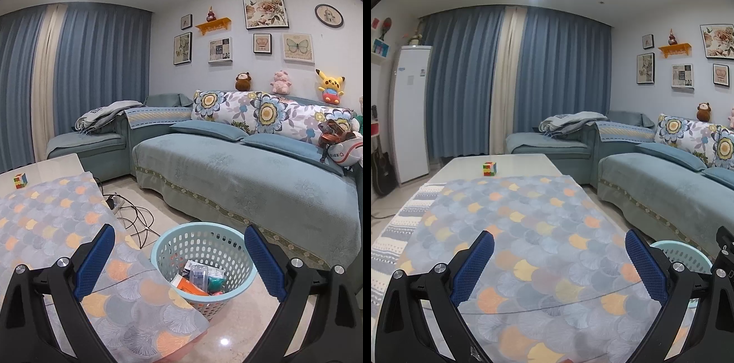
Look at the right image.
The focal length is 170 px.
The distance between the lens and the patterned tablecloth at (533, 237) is 15.3 inches.
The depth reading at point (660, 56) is 53.1 inches.
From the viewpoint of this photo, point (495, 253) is 13.0 inches away.
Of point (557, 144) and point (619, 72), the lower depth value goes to point (557, 144).
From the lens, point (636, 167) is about 39.9 inches away.
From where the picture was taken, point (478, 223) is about 16.7 inches away.
